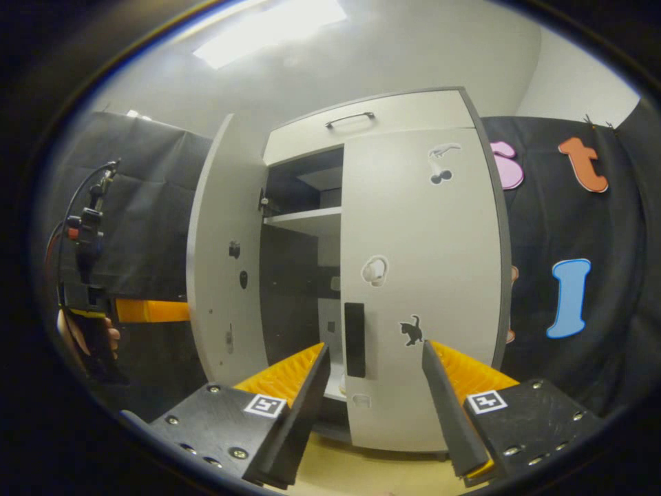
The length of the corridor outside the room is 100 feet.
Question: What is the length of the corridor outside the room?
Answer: 100 feet

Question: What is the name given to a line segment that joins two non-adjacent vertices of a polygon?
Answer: Such a line segment is called a diagonal.

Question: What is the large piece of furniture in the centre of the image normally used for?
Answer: It is normally used for storing household items.

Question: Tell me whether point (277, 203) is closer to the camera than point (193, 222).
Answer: nope

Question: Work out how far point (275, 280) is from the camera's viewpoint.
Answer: It's roughly 56 cm from the lens.

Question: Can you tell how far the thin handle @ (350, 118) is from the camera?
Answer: Somewhere near 42 cm.

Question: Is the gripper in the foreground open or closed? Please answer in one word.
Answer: Open

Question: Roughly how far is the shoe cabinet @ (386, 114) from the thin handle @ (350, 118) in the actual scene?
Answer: About 9 cm apart.

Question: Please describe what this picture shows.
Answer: The picture shows a two-jawed gripper in front of a pale cabinet with its left door standing open, with dark fabric and colourful letters in the background.

